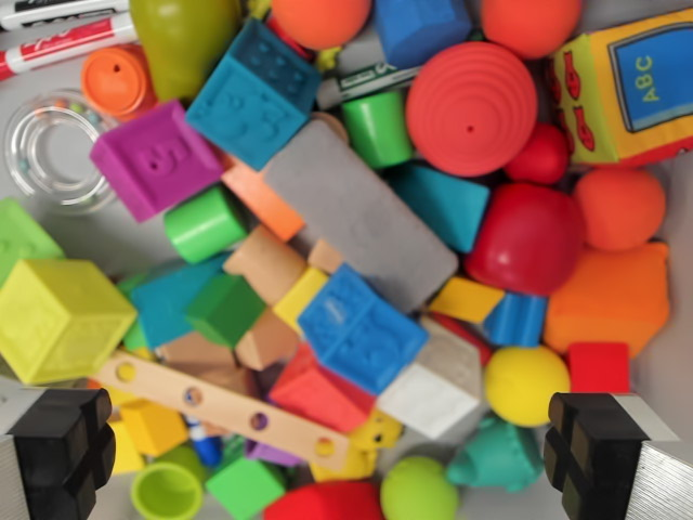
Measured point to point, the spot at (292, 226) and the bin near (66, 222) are 0.177 meters apart.
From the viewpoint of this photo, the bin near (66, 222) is 0.417 meters away.
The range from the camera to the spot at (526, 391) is 0.393 meters.
